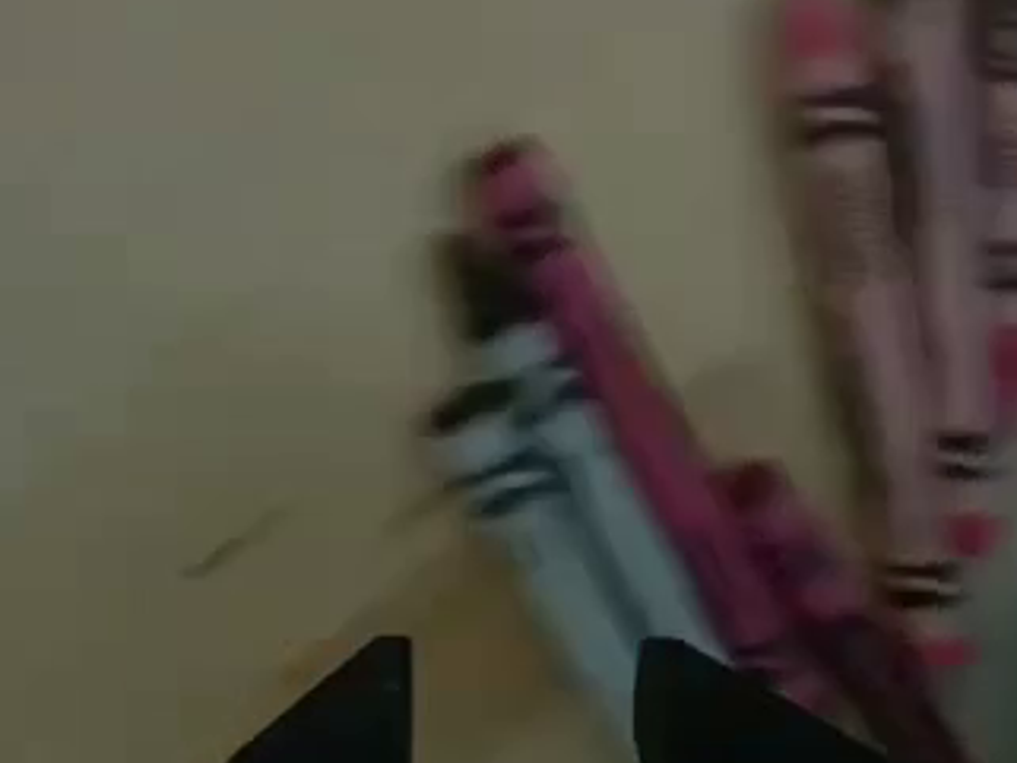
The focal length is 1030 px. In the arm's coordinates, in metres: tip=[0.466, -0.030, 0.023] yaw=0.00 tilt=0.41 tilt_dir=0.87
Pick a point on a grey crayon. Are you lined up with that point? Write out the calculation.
Grey crayon: at (546, 517)
Going straight down, the gripper lands at: (478, 658)
Error right in the image ≈ 0.007 m
Error up in the image ≈ 0.018 m
Image right, in the arm's axes = (cos(yaw), sin(yaw)) = (cos(0.00), sin(0.00)) = (1.000, 0.000)
Image up, in the arm's axes = (-sin(yaw), cos(yaw)) = (0.000, 1.000)
Move = error right * image right + error up * image up = 0.007 * (1.000, 0.000) + 0.018 * (0.000, 1.000) = (0.007, 0.018) m
Target = tip + move = (0.466, -0.030) + (0.007, 0.018) = (0.473, -0.012) m
Distance to move = sqrt(0.007^2 + 0.018^2) = 0.019 m
Lined up (within 0.02 m)? 0.019 < 0.02, so yes
